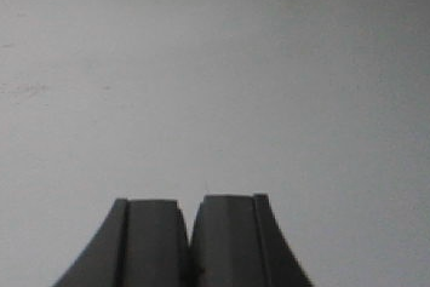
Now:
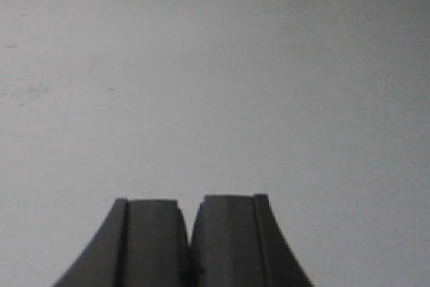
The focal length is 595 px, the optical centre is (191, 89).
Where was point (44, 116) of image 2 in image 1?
[42, 114]
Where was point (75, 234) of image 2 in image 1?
[73, 228]
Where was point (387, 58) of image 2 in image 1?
[379, 57]
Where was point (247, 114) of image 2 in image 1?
[242, 112]
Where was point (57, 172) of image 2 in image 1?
[55, 168]
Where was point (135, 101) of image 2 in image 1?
[131, 99]
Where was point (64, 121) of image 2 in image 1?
[62, 119]
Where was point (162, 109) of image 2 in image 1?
[159, 107]
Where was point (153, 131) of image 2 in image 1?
[149, 128]
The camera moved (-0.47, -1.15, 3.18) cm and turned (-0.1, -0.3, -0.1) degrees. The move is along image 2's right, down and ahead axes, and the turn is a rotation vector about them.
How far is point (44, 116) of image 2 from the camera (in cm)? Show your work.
Match in image 1: (42, 114)
Lens distortion: small
Without the rotation = (42, 114) rotated by (0.1, 0.3, 0.1) degrees = (45, 113)
Parallax in y = 113 - 116 = -3 px, too small to triangulate
Estimated depth: about 206.8 cm
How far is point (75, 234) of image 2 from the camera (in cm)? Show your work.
Match in image 1: (73, 228)
Lens distortion: small
Without the rotation = (73, 228) rotated by (0.1, 0.3, 0.1) degrees = (76, 227)
Parallax in y = 227 - 234 = -7 px, too small to triangulate
Estimated depth: about 148.8 cm
